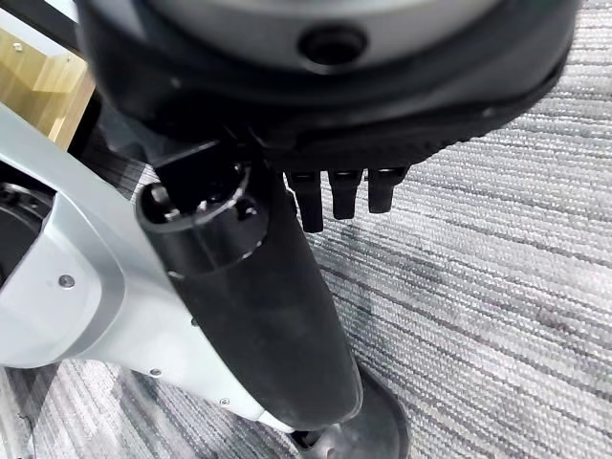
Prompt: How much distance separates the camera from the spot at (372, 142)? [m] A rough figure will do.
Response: 0.06 metres

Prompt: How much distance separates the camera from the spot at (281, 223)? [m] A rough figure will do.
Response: 0.07 metres

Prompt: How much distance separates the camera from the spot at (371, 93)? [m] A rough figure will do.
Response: 0.04 metres

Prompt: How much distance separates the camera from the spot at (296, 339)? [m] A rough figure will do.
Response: 0.09 metres

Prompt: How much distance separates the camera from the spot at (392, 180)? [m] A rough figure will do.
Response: 0.12 metres

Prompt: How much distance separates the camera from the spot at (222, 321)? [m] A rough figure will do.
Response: 0.08 metres

